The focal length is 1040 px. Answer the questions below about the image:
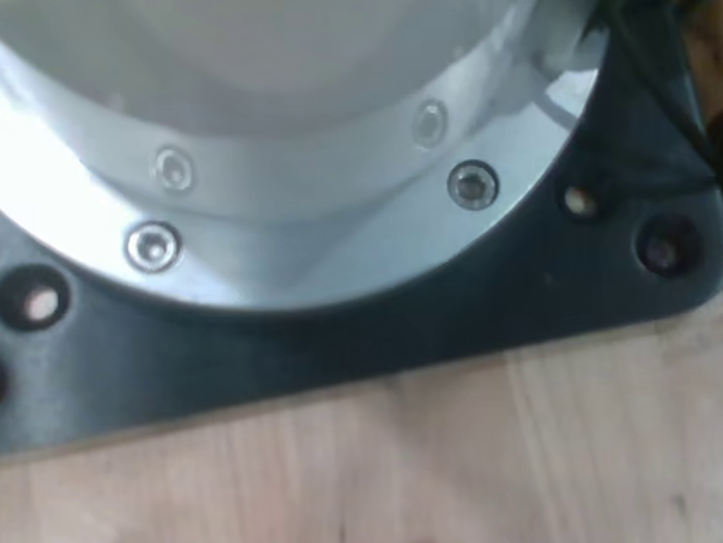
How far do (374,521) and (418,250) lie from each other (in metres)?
0.047

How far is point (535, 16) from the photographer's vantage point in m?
0.161

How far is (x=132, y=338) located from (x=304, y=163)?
4.7cm

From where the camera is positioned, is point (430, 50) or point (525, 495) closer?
point (430, 50)

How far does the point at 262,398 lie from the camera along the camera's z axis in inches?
6.98

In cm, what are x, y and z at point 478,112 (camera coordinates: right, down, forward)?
(1.9, -2.6, 17.2)

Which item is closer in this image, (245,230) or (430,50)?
(430,50)

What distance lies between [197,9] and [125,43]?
1.2cm

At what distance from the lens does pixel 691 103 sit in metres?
0.186

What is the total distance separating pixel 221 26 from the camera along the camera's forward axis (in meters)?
0.112

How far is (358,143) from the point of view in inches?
6.07

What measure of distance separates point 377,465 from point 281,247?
0.042 metres

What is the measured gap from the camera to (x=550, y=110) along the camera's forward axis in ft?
0.582

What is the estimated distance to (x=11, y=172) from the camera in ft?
0.567

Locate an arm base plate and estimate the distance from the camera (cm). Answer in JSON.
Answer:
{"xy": [310, 348], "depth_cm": 17.9}

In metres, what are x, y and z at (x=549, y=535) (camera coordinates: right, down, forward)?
(0.032, 0.046, 0.178)

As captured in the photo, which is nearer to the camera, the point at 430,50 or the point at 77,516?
the point at 430,50

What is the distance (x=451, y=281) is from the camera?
7.12 inches
